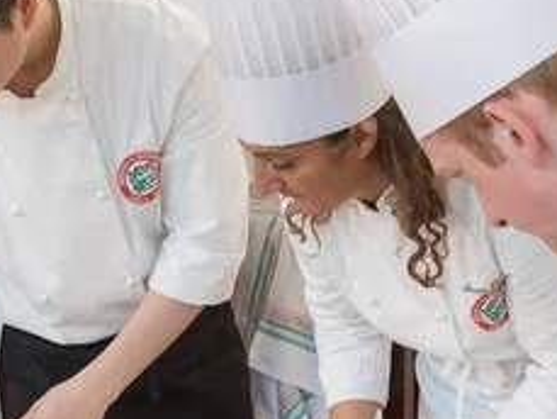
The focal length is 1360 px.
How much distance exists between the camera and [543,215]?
3.21 feet

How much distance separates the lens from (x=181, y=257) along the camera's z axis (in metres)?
1.75

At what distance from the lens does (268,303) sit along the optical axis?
2148 mm

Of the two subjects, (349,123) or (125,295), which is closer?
(349,123)

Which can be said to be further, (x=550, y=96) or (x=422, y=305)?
(x=422, y=305)

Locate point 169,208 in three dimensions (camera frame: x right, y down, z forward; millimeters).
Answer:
(-143, -1, 1813)

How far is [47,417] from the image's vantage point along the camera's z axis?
1595mm

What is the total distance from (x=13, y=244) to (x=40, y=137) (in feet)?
0.52

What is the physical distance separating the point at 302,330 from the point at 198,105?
0.46 m

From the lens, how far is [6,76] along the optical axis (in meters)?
1.66

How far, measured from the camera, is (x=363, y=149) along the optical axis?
1.49m

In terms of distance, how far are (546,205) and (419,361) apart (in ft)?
2.54

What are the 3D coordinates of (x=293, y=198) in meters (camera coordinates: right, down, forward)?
(0.02, -0.01, 1.51)

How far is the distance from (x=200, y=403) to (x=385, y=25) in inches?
37.6

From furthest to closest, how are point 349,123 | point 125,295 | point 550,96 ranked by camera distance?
point 125,295 → point 349,123 → point 550,96

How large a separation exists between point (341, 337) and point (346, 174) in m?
0.29

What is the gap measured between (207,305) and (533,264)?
1.65 feet

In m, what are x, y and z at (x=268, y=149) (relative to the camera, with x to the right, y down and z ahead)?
(-0.01, -0.06, 1.47)

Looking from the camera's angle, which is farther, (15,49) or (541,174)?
(15,49)

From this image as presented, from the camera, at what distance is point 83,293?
5.96 feet

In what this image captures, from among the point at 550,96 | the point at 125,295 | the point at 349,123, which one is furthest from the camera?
the point at 125,295

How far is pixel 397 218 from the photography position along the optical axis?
4.97 ft

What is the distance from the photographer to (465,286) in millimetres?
1529
